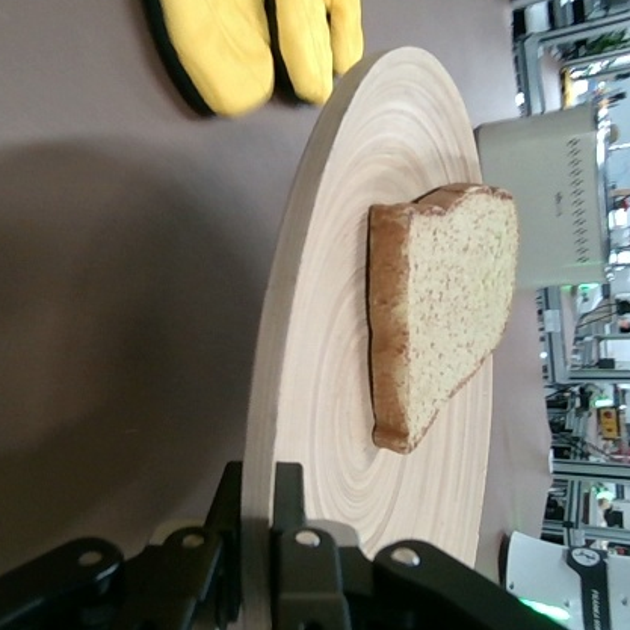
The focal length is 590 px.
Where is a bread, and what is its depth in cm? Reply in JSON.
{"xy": [443, 250], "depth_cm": 25.9}
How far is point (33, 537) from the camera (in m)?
0.20
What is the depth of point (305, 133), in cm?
40.9
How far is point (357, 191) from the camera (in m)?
0.23
